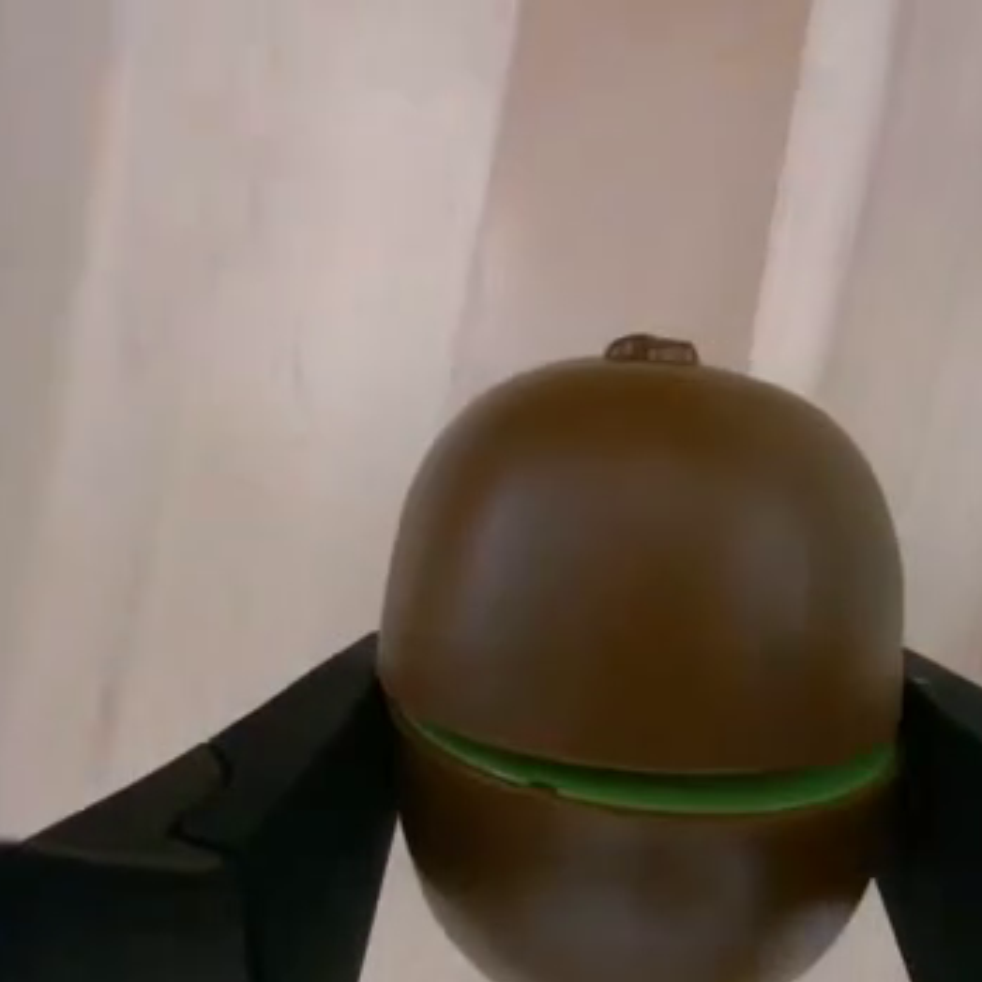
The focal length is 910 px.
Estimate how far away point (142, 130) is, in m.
0.152
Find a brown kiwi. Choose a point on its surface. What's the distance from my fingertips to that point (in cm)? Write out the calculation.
Where the fingertips would meet: at (627, 675), depth ≈ 11.0 cm
Brown kiwi: at (640, 676), depth ≈ 7.0 cm
Ahead = object depth - fingertip depth = 7.0 - 11.0 = -4.0 cm
Right of the fingertips ≈ -0.3 cm
Down from the fingertips ≈ -0.7 cm
Total distance = √(ahead² + right² + down²) = √((-4.0)² + (-0.3)² + (-0.7)²) = 4.1 cm
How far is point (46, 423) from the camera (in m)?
0.152
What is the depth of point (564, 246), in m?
0.146
